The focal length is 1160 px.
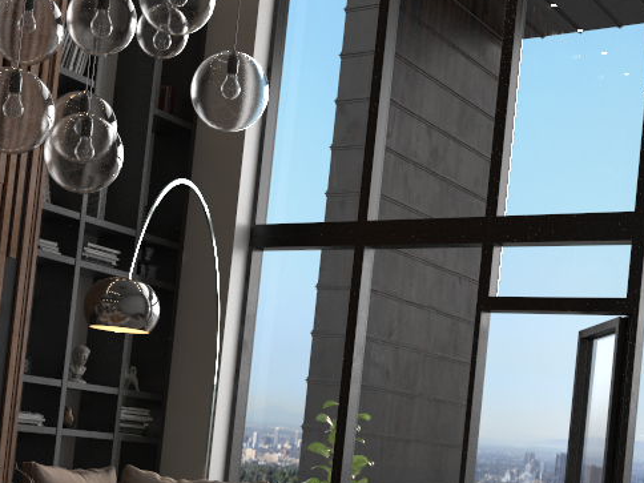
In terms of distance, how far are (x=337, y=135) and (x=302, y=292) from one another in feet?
3.39

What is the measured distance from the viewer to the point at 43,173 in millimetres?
6595

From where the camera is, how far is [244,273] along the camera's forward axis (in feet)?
25.4

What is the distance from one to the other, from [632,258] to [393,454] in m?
1.80

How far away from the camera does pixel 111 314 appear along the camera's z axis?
466cm

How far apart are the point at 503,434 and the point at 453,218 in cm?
1854

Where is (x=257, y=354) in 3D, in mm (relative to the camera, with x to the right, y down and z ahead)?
(-427, 750, 7710)

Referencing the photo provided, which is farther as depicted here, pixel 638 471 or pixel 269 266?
pixel 269 266

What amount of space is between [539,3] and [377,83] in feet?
3.47

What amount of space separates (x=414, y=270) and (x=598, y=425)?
141cm

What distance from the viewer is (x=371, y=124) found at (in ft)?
24.5

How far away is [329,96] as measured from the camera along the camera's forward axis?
7.81m

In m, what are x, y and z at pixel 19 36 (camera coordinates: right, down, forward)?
(-0.94, -0.63, 3.64)

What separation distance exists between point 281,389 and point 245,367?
0.30 metres

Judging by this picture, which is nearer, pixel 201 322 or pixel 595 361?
pixel 595 361

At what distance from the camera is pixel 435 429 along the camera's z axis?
6.91 meters

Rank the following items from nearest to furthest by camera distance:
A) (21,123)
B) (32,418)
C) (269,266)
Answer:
1. (21,123)
2. (32,418)
3. (269,266)

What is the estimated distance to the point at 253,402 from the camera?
7.65 meters

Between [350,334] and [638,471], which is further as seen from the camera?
[350,334]

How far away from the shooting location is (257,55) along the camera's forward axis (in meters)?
7.91

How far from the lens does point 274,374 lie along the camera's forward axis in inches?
299

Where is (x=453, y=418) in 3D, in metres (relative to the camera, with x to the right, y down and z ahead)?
(0.77, 1.04, 6.86)

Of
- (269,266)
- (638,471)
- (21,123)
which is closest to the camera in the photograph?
(21,123)
